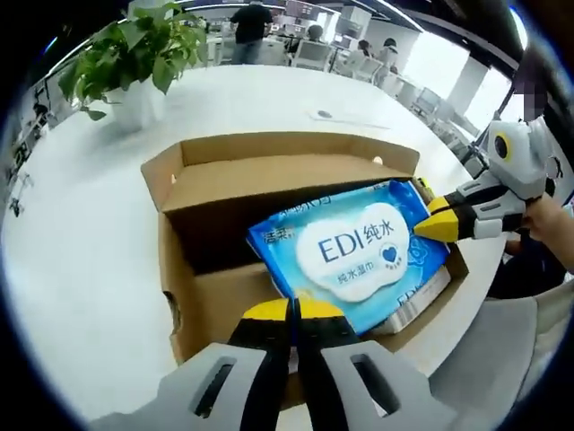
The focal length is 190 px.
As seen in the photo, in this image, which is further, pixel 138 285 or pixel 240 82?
pixel 240 82

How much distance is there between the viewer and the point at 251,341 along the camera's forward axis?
65 mm

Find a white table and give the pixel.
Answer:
[82,261]

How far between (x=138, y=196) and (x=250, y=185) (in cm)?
20.4

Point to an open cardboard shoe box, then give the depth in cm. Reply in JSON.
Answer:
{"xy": [211, 300], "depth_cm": 16.9}

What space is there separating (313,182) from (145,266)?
21.5 centimetres

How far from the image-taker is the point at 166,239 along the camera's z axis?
0.372 feet

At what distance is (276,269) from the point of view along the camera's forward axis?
12.2cm

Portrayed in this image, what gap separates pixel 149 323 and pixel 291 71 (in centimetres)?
98.3

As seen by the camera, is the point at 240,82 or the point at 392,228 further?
the point at 240,82

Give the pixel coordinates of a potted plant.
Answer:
[134,54]

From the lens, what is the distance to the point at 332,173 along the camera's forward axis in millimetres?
202

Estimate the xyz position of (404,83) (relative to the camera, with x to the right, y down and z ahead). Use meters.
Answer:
(2.618, -3.064, 3.096)

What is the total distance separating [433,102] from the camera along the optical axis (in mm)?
2735

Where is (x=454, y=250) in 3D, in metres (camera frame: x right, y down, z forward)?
(0.198, 0.044, 0.168)

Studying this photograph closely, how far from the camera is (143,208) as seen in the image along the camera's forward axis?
207mm

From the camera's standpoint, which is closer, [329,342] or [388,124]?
[329,342]

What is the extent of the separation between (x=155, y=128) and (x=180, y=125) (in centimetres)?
6.6

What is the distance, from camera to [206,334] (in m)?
0.142

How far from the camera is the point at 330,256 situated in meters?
0.140
